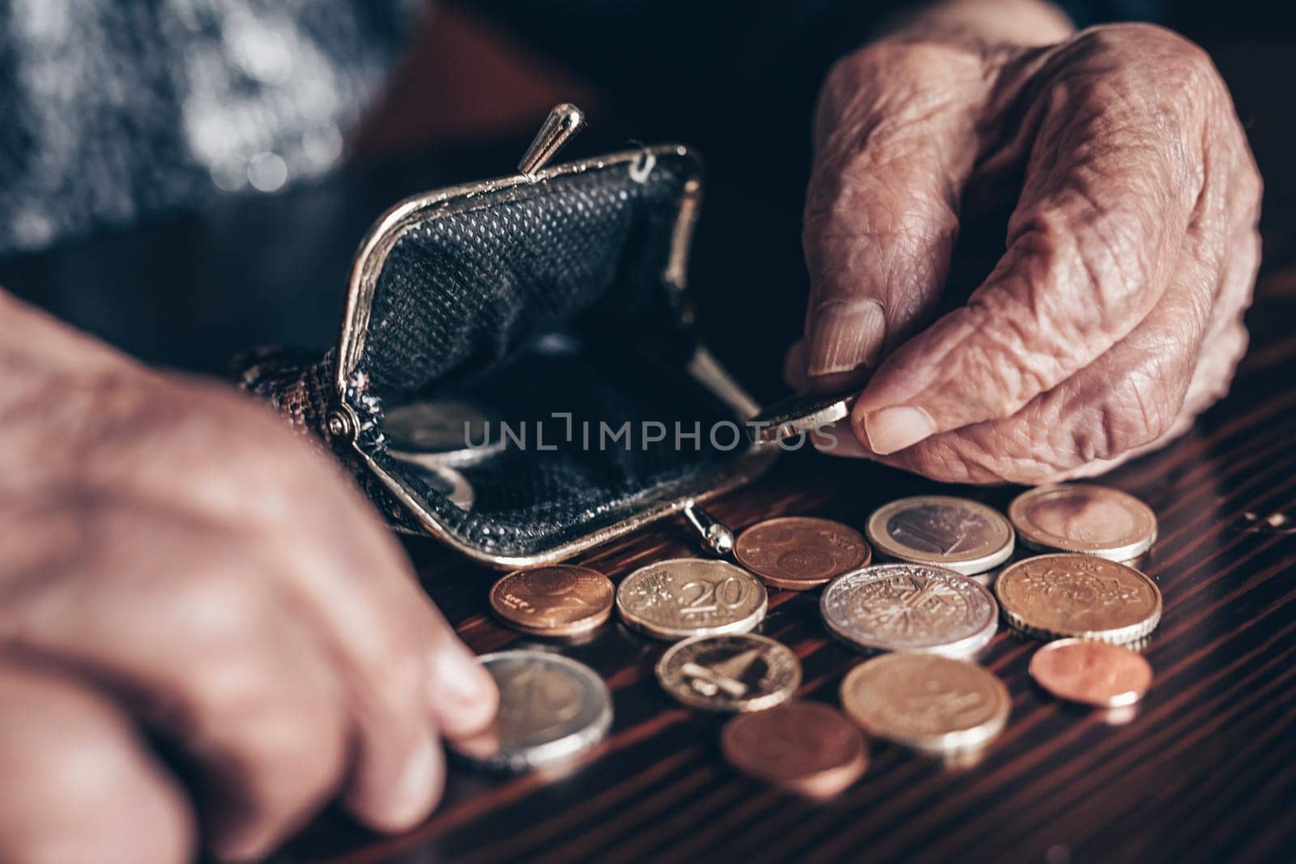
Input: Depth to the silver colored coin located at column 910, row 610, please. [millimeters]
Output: Around 257 millimeters
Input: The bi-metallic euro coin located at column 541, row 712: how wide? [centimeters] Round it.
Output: Around 2 centimeters
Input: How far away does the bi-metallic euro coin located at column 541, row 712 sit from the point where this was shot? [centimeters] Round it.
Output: Around 23 centimeters
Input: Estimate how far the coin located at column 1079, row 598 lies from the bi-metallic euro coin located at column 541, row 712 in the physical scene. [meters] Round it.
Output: Around 0.08 meters
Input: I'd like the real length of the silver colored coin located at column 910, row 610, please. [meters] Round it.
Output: Around 0.03 meters
